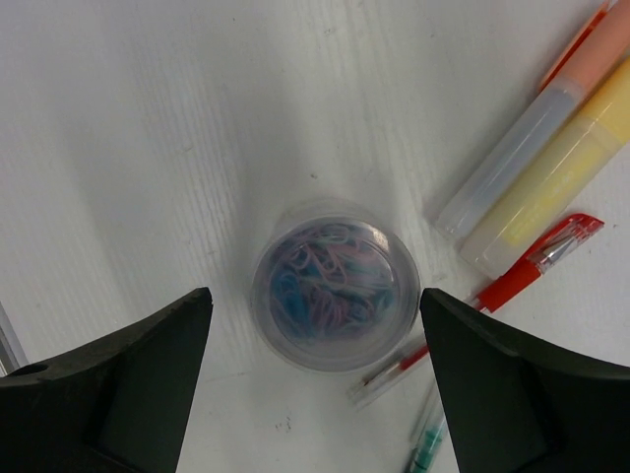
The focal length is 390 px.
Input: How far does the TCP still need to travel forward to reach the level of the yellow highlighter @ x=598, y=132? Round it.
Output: About 0.06 m.
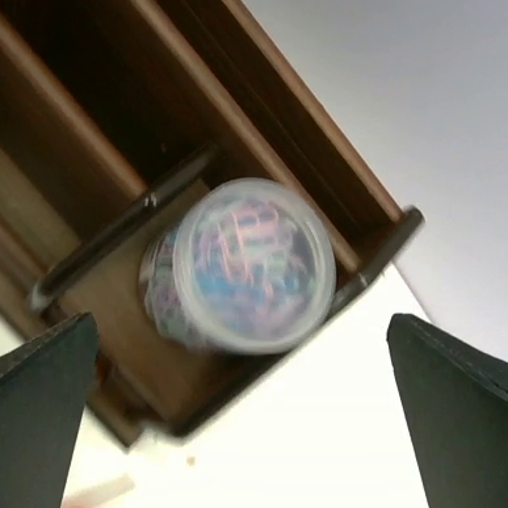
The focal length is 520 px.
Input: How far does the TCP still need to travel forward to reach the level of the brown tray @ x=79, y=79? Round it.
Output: About 0.13 m.
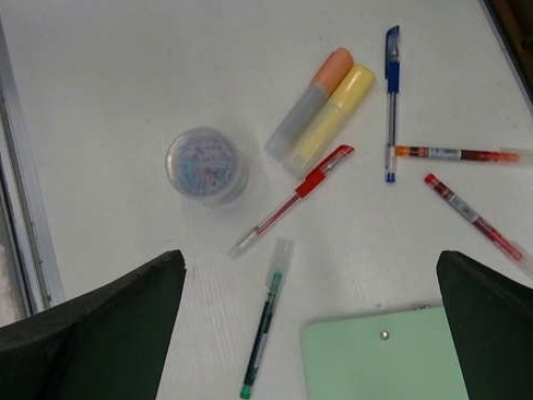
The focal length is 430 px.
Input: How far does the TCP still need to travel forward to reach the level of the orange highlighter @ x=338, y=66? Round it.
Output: About 0.26 m.
